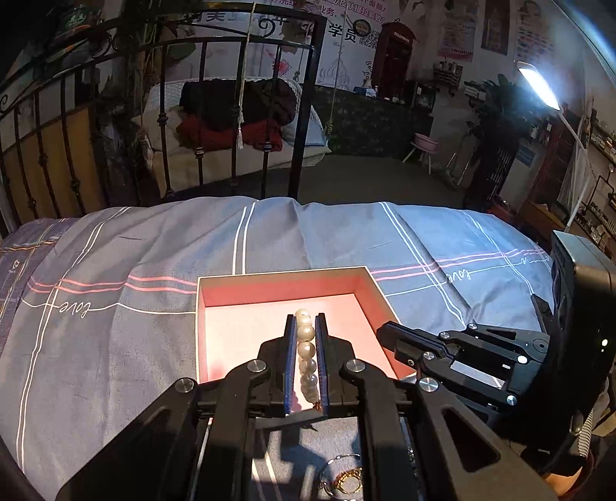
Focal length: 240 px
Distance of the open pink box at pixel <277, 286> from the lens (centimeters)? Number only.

26.3

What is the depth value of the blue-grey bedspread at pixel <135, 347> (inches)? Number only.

7.3

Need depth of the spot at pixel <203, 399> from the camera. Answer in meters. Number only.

0.065

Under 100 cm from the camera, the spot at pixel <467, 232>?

yes

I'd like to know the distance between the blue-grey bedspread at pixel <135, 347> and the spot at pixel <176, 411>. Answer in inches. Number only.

7.8

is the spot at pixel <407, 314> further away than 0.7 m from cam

no

